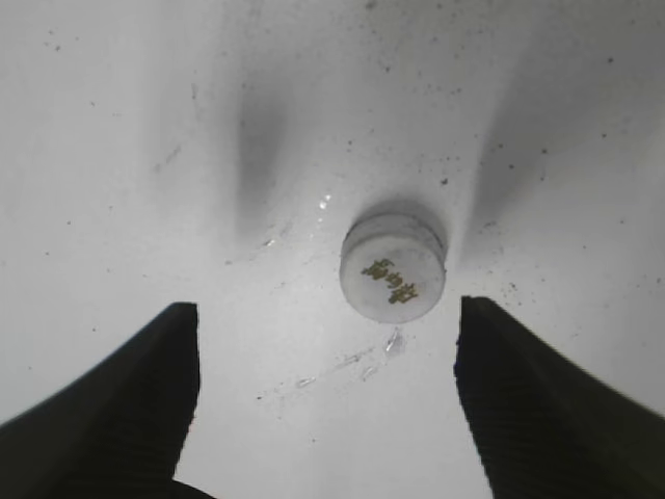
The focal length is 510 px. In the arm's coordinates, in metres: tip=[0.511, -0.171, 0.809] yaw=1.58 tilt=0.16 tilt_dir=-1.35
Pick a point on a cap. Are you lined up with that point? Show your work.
Cap: at (394, 268)
Spot straight below the gripper: (341, 289)
Gap right in the picture ≈ 0.014 m
Gap up in the picture ≈ 0.007 m
Picture right, in the arm's axes = (cos(yaw), sin(yaw)) = (cos(1.58), sin(1.58)) = (-0.009, 1.000)
Picture up, in the arm's axes = (-sin(yaw), cos(yaw)) = (-1.000, -0.009)
Move = gap right * picture right + gap up * picture up = 0.014 * (-0.009, 1.000) + 0.007 * (-1.000, -0.009) = (-0.007, 0.014) m
Target = tip + move = (0.511, -0.171) + (-0.007, 0.014) = (0.504, -0.157) m
Distance to move = sqrt((-0.007)^2 + 0.014^2) = 0.016 m
Lined up (within 0.02 m)? 0.016 < 0.02, so yes
